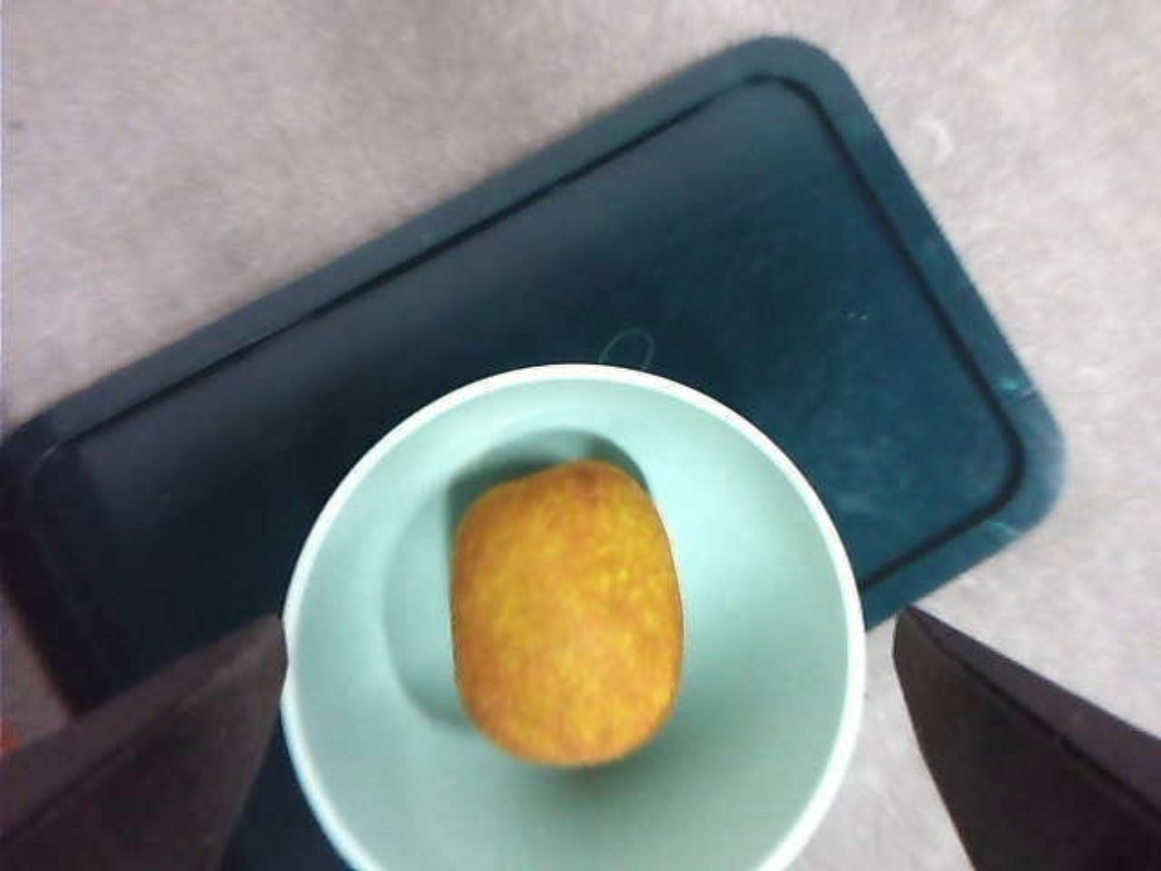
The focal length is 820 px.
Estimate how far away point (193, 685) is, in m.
0.099
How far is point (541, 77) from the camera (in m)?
0.249
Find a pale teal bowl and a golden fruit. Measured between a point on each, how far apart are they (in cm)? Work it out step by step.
Pale teal bowl: pixel (784, 597), depth ~ 19.5 cm
Golden fruit: pixel (565, 608), depth ~ 18.8 cm
Offset across the image ~ 5.2 cm
Depth offset = 19.5 - 18.8 = 0.7 cm
Straight-line distance = sqrt(offset across the image**2 + depth offset**2) = sqrt(5.2**2 + 0.7**2) = 5.2 cm
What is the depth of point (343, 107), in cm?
24.5
